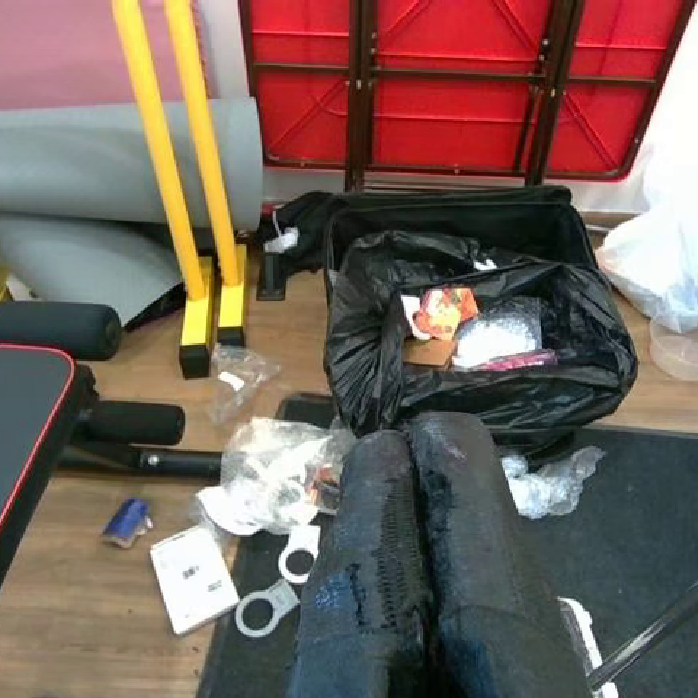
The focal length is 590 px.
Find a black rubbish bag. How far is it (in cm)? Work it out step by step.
Location: (527, 406)
Opposite edges: (329, 327), (634, 354)
Size in pixels = √((634 − 329)² + (354 − 327)²) = 306 px
Real size ≈ 50.1 cm
Depth = focal length × real size ÷ size in pixels = 590 × 50.1 ÷ 306 = 96.6 cm
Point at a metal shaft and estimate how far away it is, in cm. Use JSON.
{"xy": [691, 596], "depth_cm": 55.2}
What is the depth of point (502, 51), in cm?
118.3
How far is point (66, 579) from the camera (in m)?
0.872
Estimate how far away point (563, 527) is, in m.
0.971
